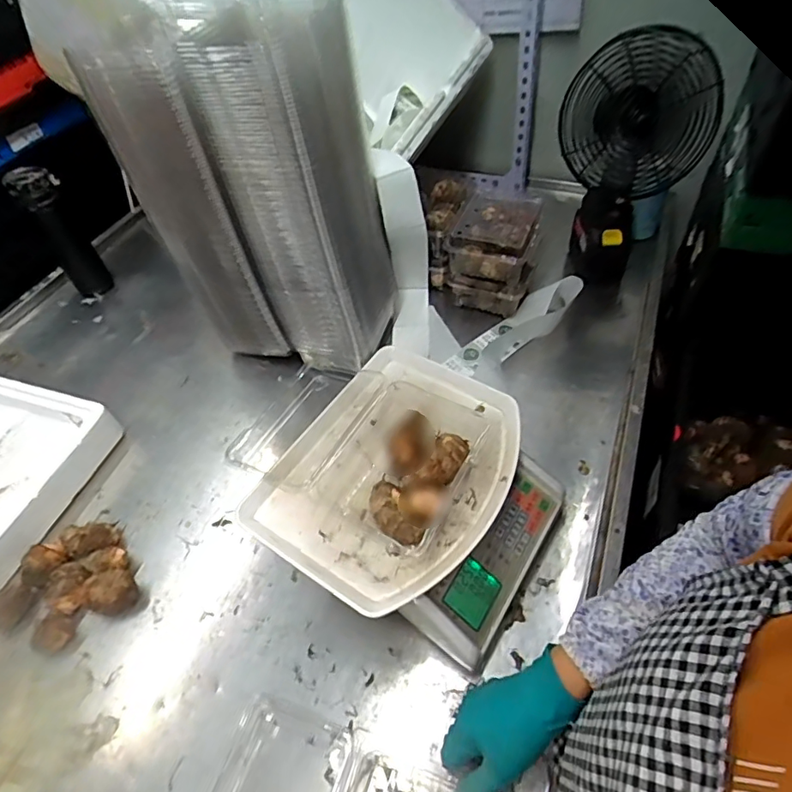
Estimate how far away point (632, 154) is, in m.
0.70
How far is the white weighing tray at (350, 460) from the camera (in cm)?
56.3
